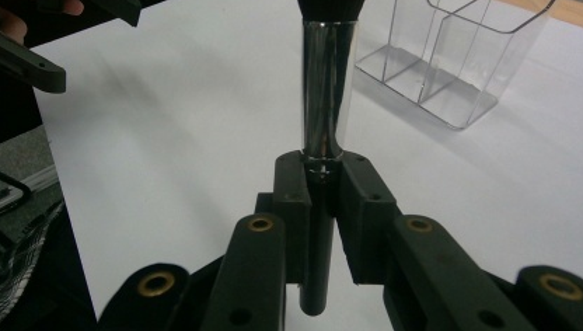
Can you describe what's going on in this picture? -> A dark gripper is holding what looks like a makeup brush, with a black handle and a shiny silver collar, over a white surface. A clear plastic container with dividers sits at the upper right. At the upper left, part of a hand and some dark gripper-like parts can be seen.
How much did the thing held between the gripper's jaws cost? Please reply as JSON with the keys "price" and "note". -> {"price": null, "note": "The photo doesn't show what it cost, so I can't tell."}
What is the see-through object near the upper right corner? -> It's a clear plastic container divided into compartments.
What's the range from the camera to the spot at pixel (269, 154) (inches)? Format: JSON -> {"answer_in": 10.0}
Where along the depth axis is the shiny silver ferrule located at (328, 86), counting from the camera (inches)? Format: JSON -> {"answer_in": 3.2}
